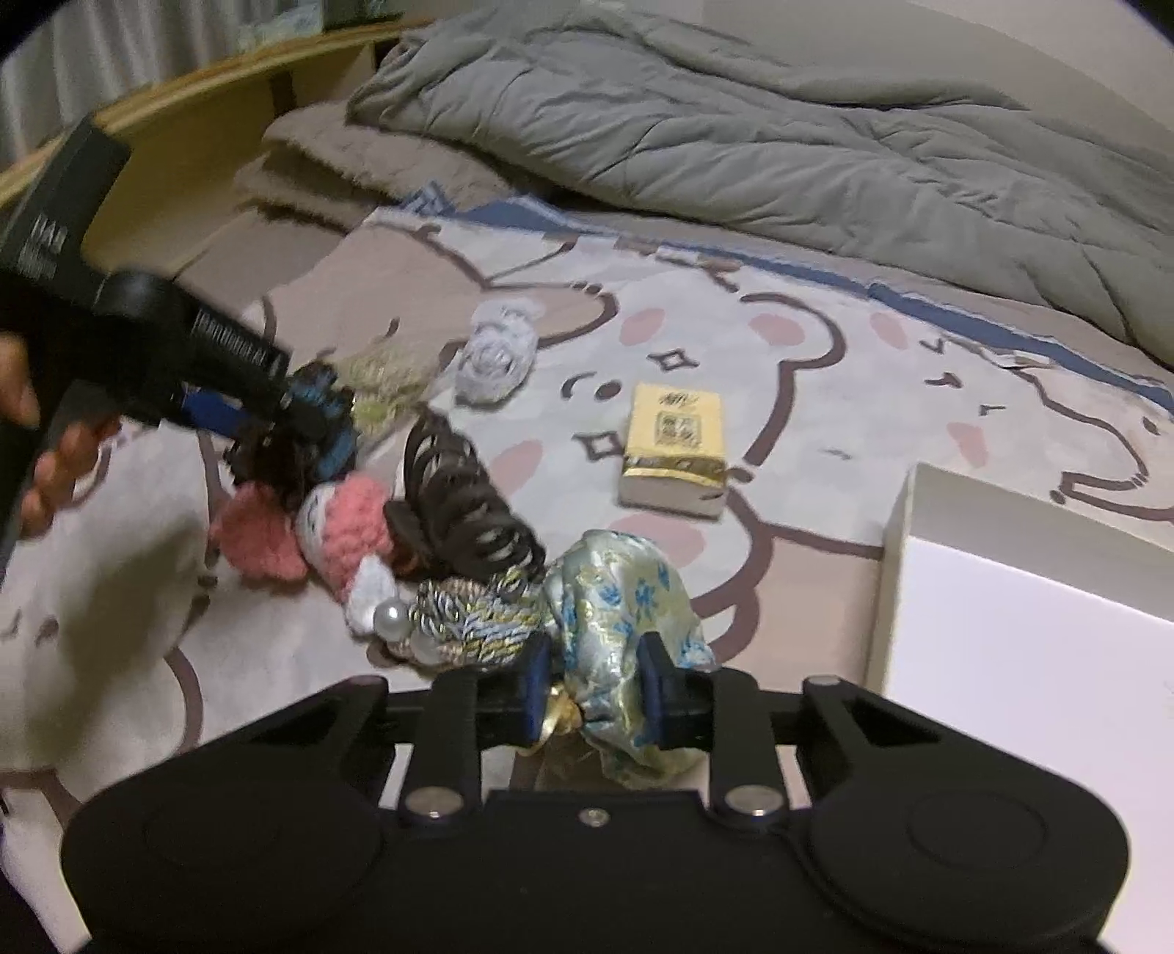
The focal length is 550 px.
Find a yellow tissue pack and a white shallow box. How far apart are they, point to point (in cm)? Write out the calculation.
Yellow tissue pack: at (674, 452), depth ≈ 27.6 cm
White shallow box: at (1025, 621), depth ≈ 22.0 cm
Difference across the image ≈ 20.7 cm
Depth difference = 27.6 - 22.0 = 5.6 cm
Total distance = sqrt(difference across the image^2 + depth difference^2) = sqrt(20.7^2 + 5.6^2) = 21.4 cm
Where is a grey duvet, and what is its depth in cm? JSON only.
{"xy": [943, 180], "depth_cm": 49.4}
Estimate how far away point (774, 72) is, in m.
0.66
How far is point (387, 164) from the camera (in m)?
0.57
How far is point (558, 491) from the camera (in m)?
0.30
